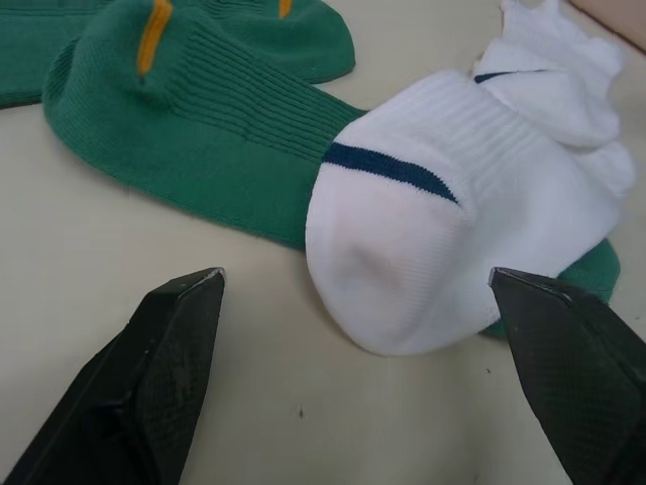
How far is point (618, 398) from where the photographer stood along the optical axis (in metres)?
0.059

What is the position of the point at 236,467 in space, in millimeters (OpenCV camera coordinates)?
(-18, 48, 83)

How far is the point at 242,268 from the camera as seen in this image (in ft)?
0.373

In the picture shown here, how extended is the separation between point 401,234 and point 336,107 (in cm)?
7.8

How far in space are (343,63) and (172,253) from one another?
129mm

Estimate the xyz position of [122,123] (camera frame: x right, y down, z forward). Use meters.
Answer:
(-0.059, -0.034, 0.117)

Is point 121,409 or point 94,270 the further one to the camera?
point 94,270

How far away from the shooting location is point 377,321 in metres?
0.106

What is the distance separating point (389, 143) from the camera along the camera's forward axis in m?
0.108

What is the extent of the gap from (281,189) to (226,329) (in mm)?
49

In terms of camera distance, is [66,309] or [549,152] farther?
[549,152]

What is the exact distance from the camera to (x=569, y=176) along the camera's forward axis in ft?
0.450

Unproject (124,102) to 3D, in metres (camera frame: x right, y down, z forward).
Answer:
(-0.057, -0.040, 0.115)

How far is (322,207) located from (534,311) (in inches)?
2.15

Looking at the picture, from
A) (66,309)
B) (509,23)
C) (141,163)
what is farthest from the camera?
(509,23)

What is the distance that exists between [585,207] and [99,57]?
158 millimetres

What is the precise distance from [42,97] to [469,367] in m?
0.140

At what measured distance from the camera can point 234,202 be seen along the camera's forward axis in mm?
122

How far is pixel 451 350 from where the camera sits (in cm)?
11.6

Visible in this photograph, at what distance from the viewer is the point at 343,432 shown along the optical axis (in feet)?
0.316

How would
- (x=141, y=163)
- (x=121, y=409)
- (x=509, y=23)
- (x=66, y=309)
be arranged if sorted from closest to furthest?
(x=121, y=409) → (x=66, y=309) → (x=141, y=163) → (x=509, y=23)

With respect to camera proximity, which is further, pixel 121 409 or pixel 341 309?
pixel 341 309

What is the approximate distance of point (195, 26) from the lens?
138mm
